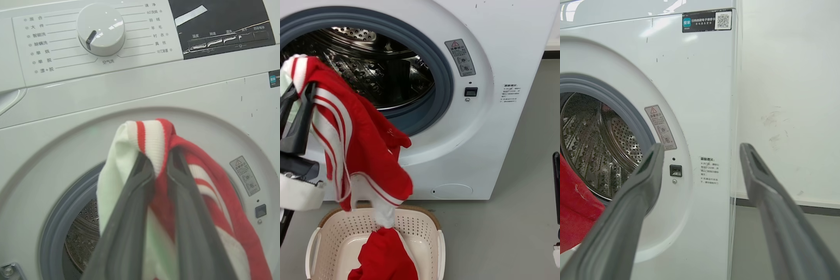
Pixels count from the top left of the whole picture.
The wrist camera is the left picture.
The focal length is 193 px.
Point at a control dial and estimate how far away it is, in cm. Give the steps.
Location: (101, 29)
Opposite edges: (76, 30), (125, 30)
Span in the image = 125 - 76 = 49 px
True span ~ 5.3 cm
Depth = focal length * true span / span in the image = 193 * 5.3 / 49 = 20.9 cm
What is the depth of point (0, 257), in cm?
26.0
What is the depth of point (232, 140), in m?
0.310
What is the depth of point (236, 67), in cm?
27.8
